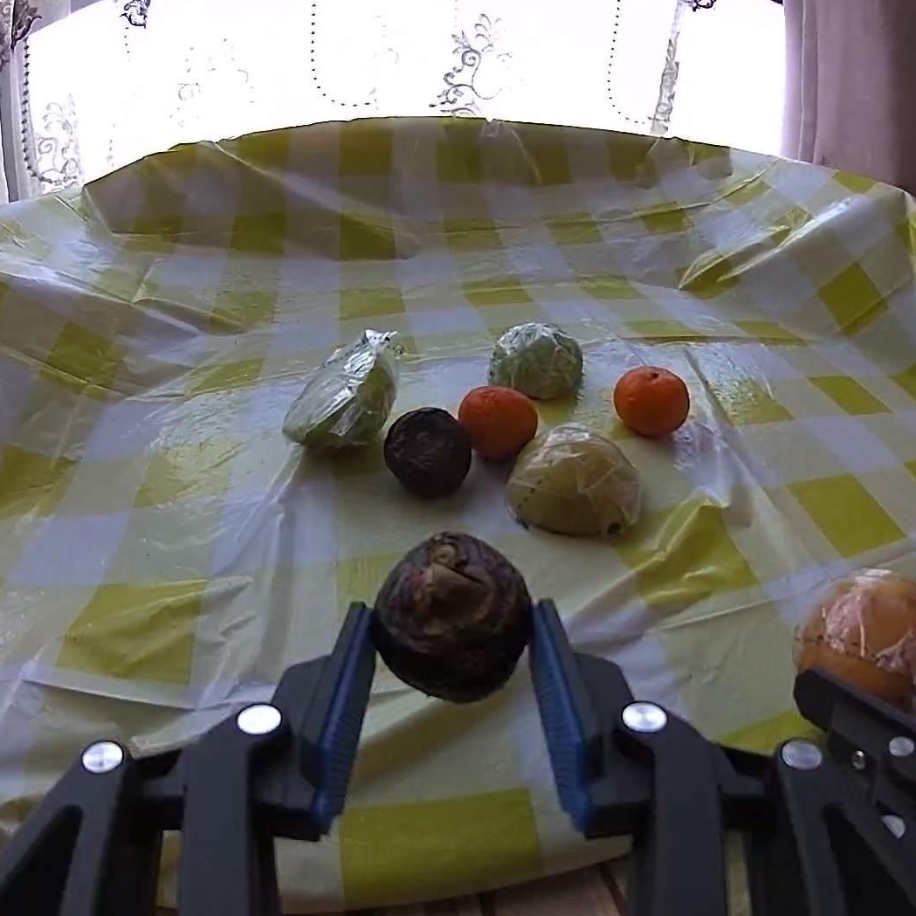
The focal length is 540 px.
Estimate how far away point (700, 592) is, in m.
0.19
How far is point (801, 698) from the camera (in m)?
0.13
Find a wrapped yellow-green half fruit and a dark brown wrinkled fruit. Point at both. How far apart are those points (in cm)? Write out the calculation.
Wrapped yellow-green half fruit: pixel (574, 490), depth ~ 21.5 cm
Dark brown wrinkled fruit: pixel (451, 613), depth ~ 11.1 cm
Difference in the image plane ~ 5.5 cm
Depth difference = 21.5 - 11.1 = 10.4 cm
Distance = sqrt(difference in the image plane**2 + depth difference**2) = sqrt(5.5**2 + 10.4**2) = 11.8 cm
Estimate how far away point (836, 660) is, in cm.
12.5
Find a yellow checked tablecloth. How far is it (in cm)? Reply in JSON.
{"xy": [109, 401], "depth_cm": 31.6}
